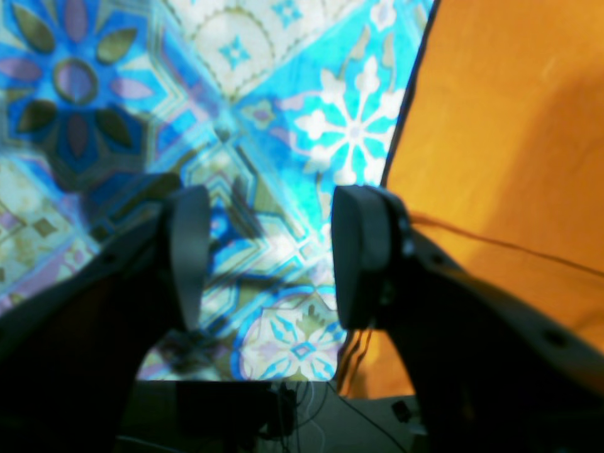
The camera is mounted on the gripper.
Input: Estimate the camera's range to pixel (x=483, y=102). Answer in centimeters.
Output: 17.9 cm.
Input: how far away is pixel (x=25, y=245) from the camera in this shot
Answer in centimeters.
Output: 15.0 cm.
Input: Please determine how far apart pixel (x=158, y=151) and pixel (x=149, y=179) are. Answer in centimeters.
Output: 1.4 cm.
